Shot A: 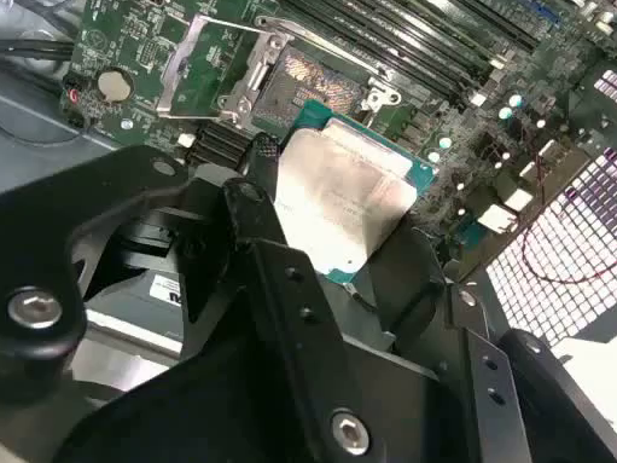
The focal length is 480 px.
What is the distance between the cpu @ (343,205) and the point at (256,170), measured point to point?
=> approximately 2.9 cm
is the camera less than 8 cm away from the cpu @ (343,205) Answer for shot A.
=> no
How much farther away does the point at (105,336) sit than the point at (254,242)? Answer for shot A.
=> approximately 13.1 cm
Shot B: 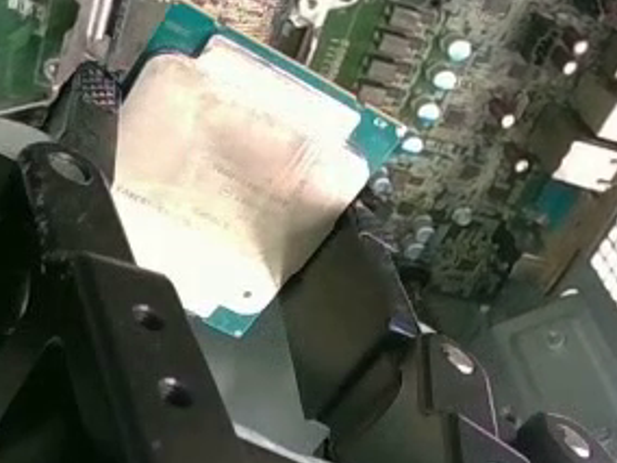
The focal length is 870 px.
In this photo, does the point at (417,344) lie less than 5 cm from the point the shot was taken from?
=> no
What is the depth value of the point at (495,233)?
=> approximately 38.0 cm
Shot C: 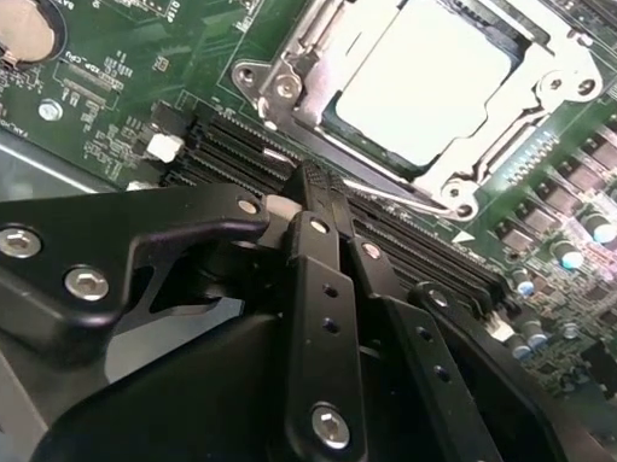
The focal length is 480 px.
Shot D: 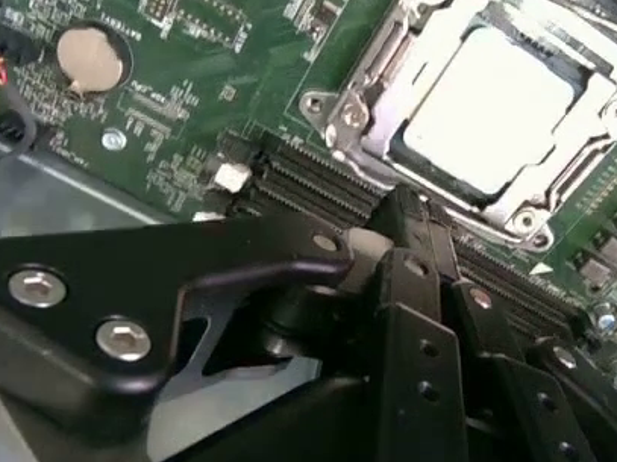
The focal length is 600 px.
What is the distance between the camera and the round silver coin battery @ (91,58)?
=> approximately 19.3 cm
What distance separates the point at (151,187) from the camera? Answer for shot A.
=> approximately 9.3 cm
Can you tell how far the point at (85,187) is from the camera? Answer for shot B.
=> approximately 10.6 cm
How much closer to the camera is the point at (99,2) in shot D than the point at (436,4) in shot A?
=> 8.1 cm
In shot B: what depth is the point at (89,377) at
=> approximately 7.7 cm
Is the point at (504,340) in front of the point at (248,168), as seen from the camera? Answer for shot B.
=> no
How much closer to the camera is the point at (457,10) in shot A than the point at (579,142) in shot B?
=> 5.3 cm
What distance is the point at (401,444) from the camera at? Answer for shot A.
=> approximately 7.4 cm
